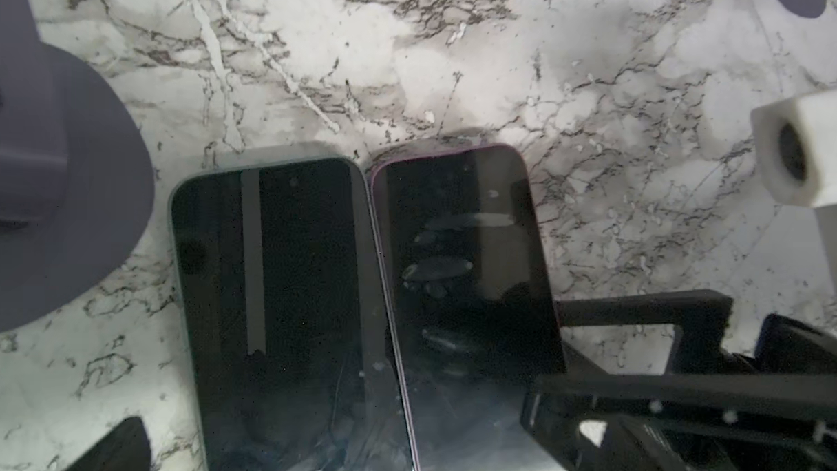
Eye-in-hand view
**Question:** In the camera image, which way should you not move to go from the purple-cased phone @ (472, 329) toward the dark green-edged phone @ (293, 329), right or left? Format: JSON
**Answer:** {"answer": "right"}

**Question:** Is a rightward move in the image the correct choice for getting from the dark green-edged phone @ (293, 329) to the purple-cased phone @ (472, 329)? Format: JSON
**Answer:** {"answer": "yes"}

